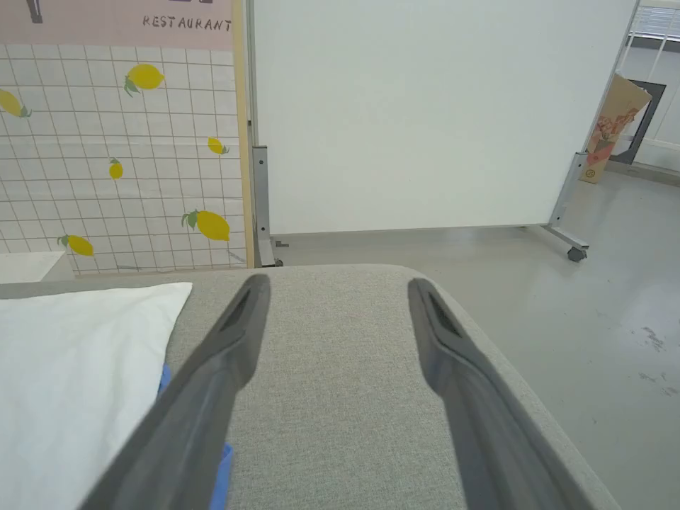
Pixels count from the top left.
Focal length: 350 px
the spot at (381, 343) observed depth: 0.373 meters
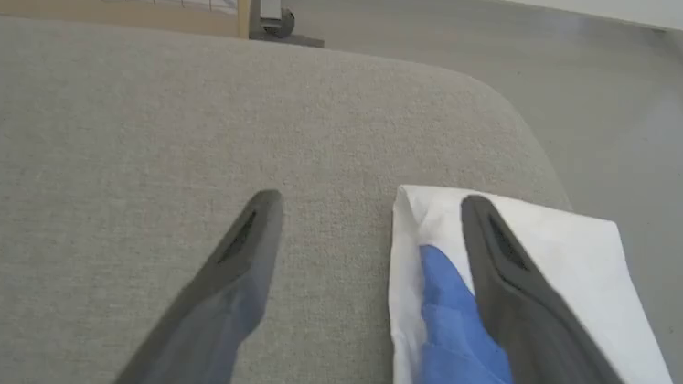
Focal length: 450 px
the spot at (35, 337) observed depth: 0.194 meters
